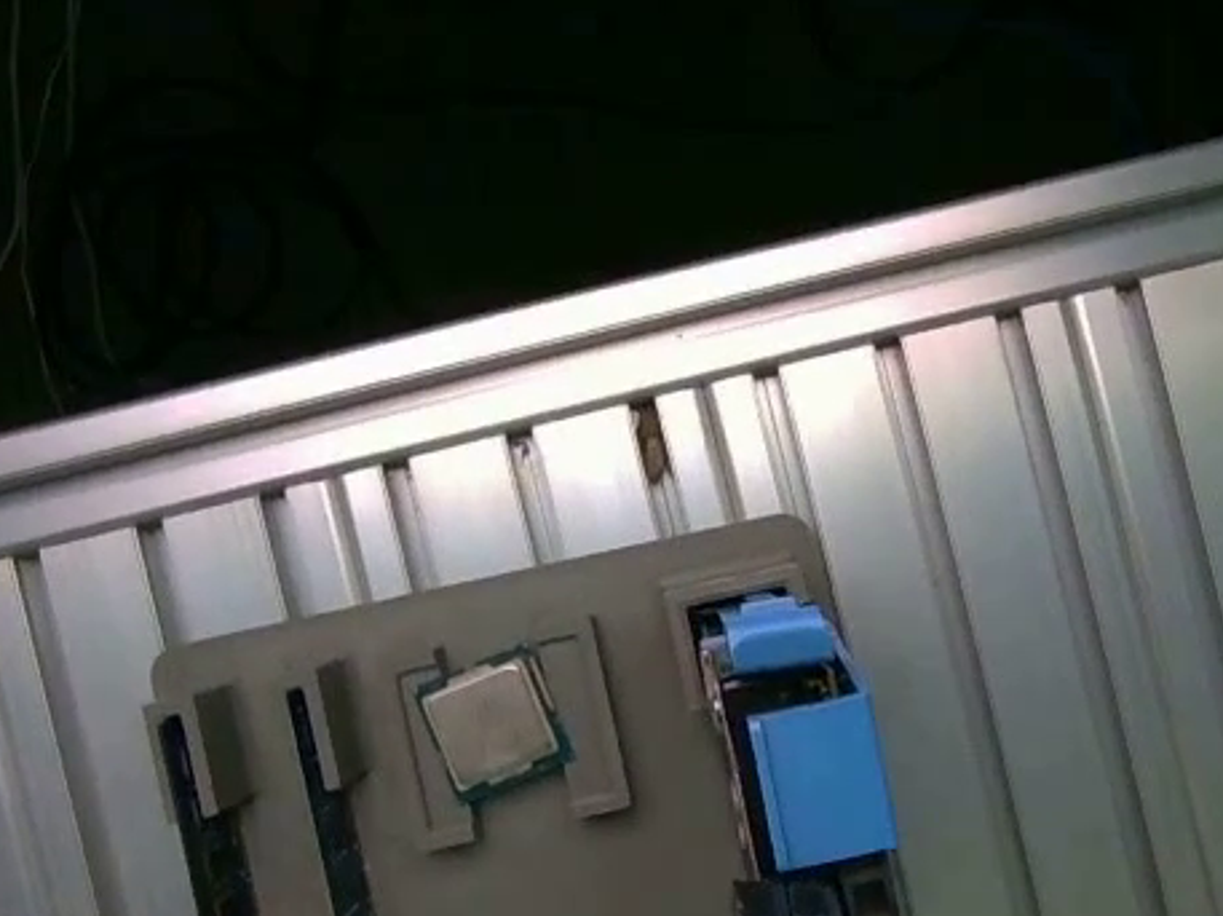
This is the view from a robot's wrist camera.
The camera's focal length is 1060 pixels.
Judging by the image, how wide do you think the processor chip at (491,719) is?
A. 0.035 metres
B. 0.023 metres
A

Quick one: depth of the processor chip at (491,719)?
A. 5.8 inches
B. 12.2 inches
B

